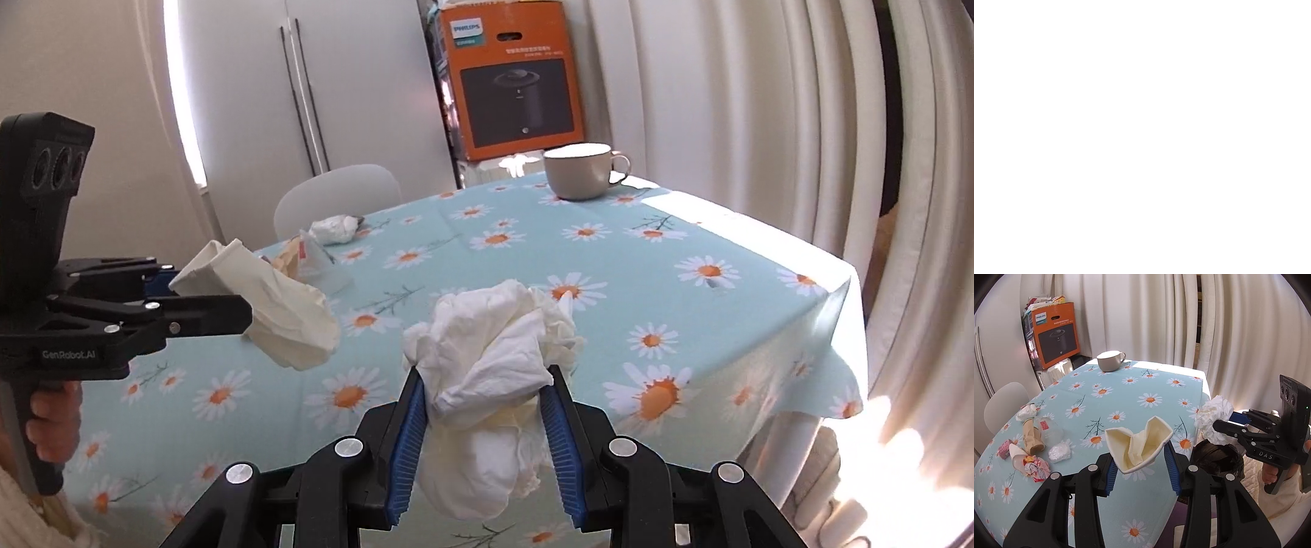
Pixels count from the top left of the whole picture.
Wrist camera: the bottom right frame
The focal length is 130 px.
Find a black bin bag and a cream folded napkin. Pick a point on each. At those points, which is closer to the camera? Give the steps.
Black bin bag: at (1218, 459), depth ≈ 55.1 cm
Cream folded napkin: at (1138, 442), depth ≈ 10.1 cm
Depths: 10.1 < 55.1
Answer: cream folded napkin
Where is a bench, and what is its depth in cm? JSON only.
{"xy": [1121, 392], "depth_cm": 38.3}
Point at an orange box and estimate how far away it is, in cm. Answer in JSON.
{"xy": [1056, 335], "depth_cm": 76.2}
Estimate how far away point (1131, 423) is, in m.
0.283
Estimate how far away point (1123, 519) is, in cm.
13.4
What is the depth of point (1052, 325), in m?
0.681
